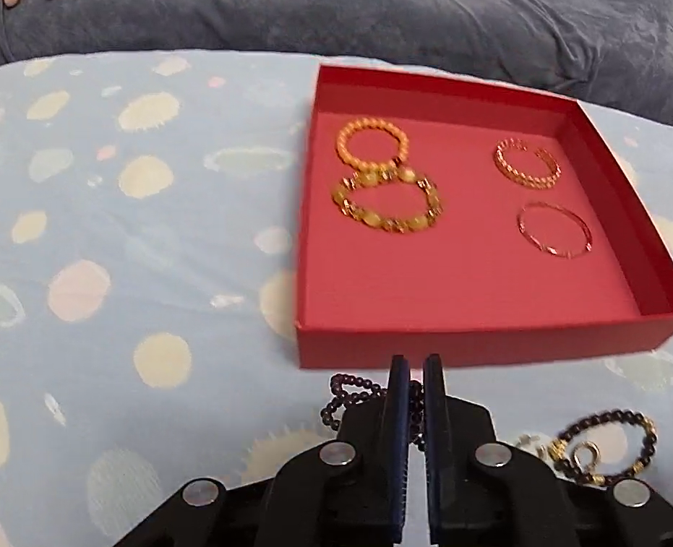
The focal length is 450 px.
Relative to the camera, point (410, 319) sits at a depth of 26 cm.
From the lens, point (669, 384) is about 23 cm away.
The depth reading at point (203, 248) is 28 cm.
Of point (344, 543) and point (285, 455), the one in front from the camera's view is point (344, 543).
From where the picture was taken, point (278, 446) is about 21 cm away.
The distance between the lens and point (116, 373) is 22 cm.
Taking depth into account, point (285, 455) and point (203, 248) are 14 cm apart.
